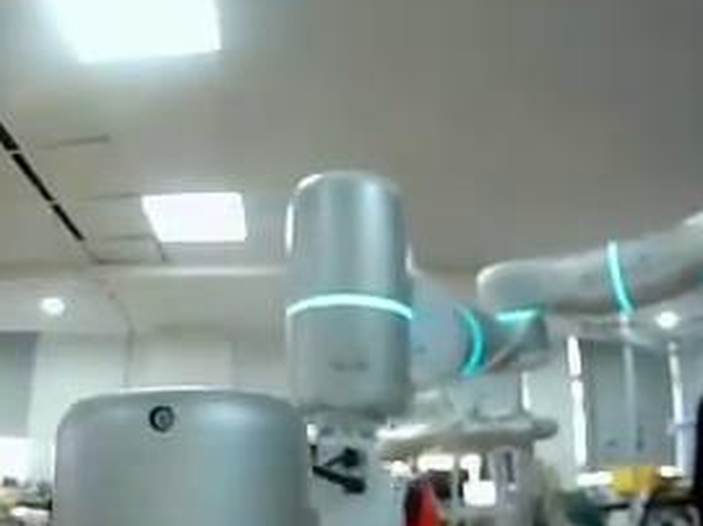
(1) Which is at less depth: the surface at column 331, row 55 or the surface at column 92, row 50?
Solution: surface at column 92, row 50
(2) 0.33 metres — is the surface at column 566, row 264 closer than that to the camera? (Y/N)
Solution: N
(3) how much further back is the surface at column 620, row 496 compared to the surface at column 238, row 152
Use meters. Roughly is fine.
Solution: 1.2
(4) Compare the depth of the surface at column 537, row 475 and the surface at column 58, row 350; which is closer to the camera?
Solution: surface at column 537, row 475
(5) Estimate, in the real 3D scene, the distance from the surface at column 331, row 55 to the surface at column 537, row 475. Use meters. Roughly is fine.
Solution: 2.0
(6) How far is the surface at column 92, row 50 located from the surface at column 58, row 350 in meters? Roughly is fine.
Solution: 3.7
